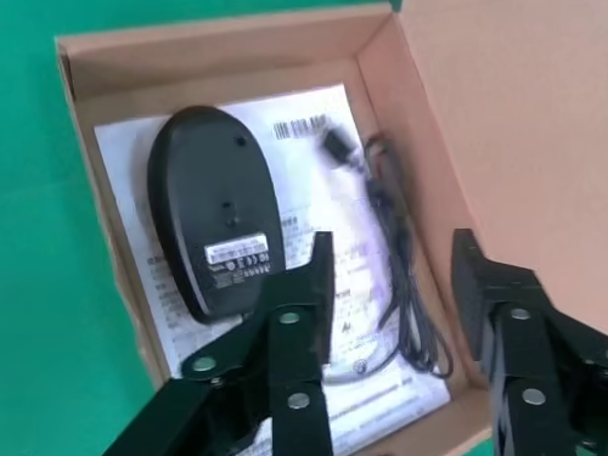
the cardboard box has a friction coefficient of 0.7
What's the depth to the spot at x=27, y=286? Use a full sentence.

Seen from the camera, the spot at x=27, y=286 lies at a depth of 25.5 centimeters.

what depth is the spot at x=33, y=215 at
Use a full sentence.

The camera's distance to the spot at x=33, y=215 comes out to 26.2 centimeters.

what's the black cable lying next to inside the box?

the box's right side wall

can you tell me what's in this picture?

an open cardboard box on a green surface holds an upside-down black computer mouse, its cable and a printed sheet of paper, with black gripper fingers reaching over it.

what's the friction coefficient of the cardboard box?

0.7

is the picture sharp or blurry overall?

blurry

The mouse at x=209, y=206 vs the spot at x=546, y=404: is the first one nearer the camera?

no

